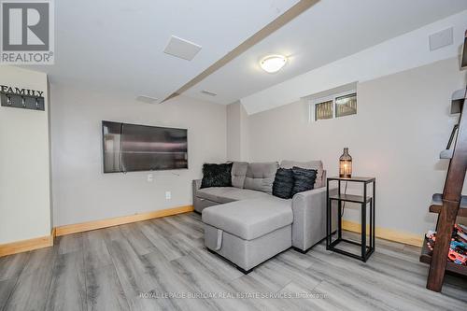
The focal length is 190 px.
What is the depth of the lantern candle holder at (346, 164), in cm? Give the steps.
Edges: (345, 147), (345, 177)
Physical span ~ 35.5 cm
Span in the image = 177 - 147 = 30 px
Depth = focal length * physical span / span in the image = 190 * 35.5 / 30 = 224.8 cm
